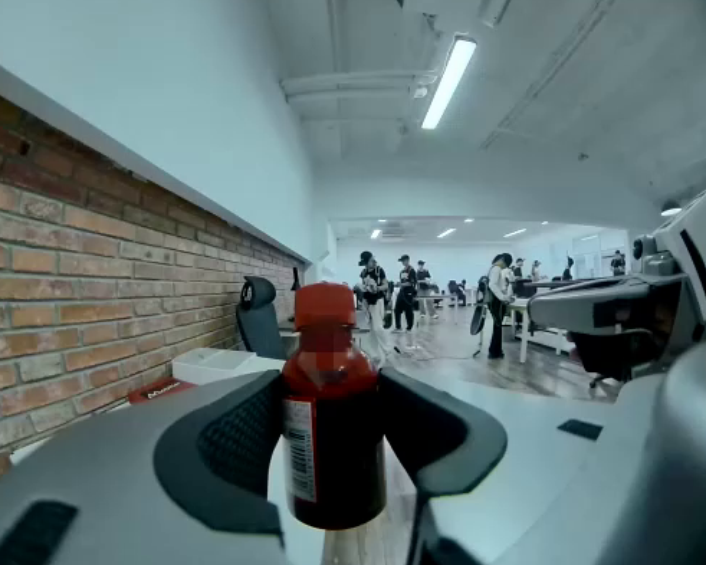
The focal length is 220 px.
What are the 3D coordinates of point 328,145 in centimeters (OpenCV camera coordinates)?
(-31.5, -195.0, 273.4)

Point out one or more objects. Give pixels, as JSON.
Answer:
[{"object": "bottle", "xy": [332, 424]}]

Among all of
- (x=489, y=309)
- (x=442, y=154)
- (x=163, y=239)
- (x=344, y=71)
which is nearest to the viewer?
(x=163, y=239)

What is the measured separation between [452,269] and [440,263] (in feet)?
1.058

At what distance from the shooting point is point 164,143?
39.2 centimetres

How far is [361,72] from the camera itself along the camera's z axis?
1.253 metres

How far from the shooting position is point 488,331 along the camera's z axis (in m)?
4.007

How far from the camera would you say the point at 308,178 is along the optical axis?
270.5 cm

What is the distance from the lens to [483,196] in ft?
10.212

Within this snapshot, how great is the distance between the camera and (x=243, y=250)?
119.6 cm

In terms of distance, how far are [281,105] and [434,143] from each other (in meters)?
2.638

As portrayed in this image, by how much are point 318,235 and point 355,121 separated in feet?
5.309

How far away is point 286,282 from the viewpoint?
2.147 meters

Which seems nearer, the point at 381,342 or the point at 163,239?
the point at 163,239

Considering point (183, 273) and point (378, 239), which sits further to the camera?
point (378, 239)

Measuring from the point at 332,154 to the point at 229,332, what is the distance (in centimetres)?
296.2

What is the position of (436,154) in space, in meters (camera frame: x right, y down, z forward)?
(1.387, -2.030, 3.089)

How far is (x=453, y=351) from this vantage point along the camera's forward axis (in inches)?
125.65
